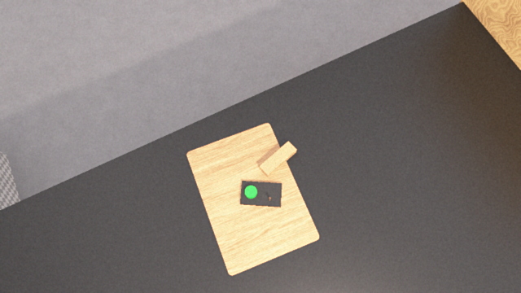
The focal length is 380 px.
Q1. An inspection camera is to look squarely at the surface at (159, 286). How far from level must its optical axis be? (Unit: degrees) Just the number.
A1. 90

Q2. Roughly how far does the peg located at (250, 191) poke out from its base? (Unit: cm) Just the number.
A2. 1.4

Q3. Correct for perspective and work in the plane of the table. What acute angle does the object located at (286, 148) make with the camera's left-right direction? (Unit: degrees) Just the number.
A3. 42

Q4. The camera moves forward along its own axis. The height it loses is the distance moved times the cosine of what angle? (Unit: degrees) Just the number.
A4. 20

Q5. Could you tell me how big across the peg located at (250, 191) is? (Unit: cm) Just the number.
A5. 3.7

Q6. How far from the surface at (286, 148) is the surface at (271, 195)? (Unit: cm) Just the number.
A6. 15.6

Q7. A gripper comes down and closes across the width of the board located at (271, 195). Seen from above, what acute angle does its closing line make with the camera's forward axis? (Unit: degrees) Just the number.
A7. 4

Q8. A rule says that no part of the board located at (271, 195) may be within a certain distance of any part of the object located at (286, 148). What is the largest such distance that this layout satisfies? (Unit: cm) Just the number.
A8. 1.8

